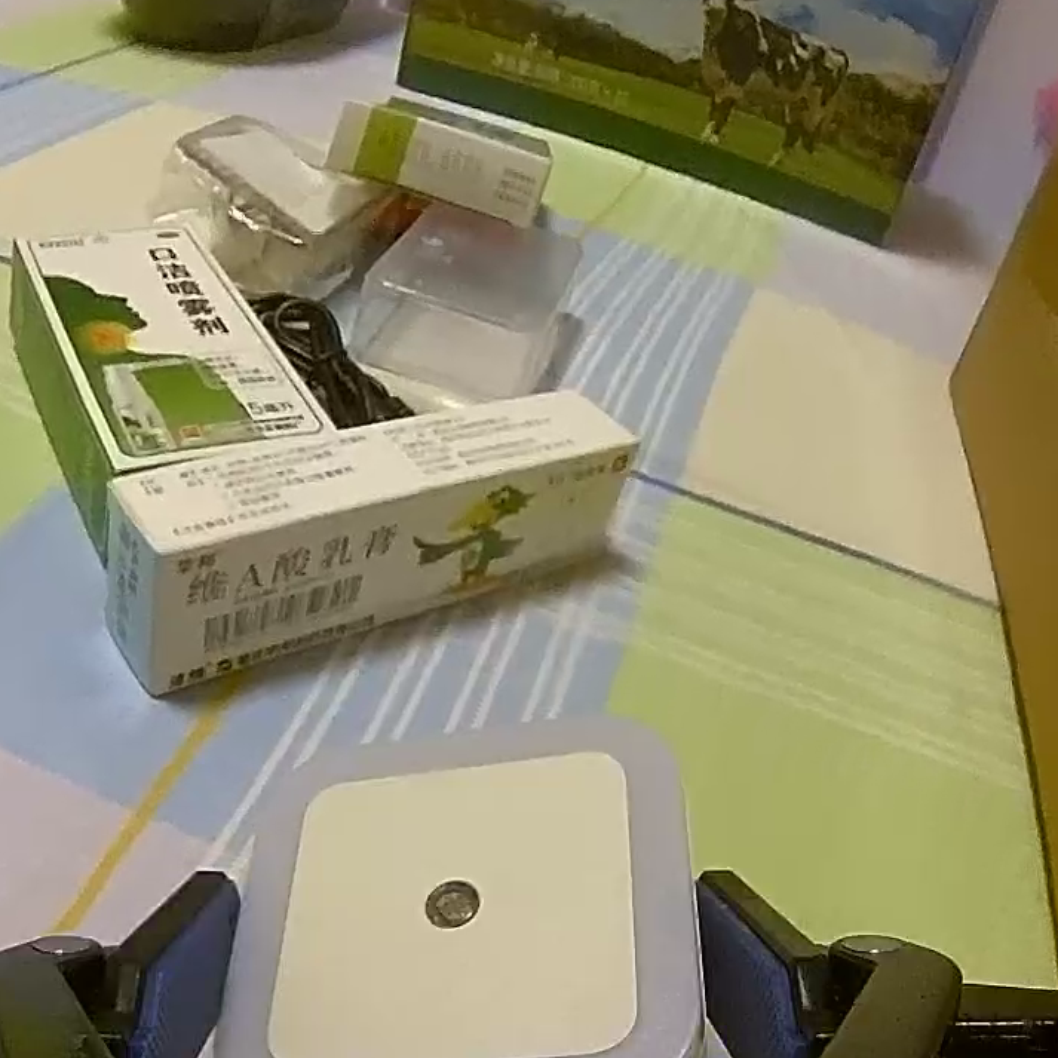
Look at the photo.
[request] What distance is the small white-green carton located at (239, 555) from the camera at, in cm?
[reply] ~20.8 cm
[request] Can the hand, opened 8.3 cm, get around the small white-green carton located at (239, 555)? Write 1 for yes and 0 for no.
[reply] 1
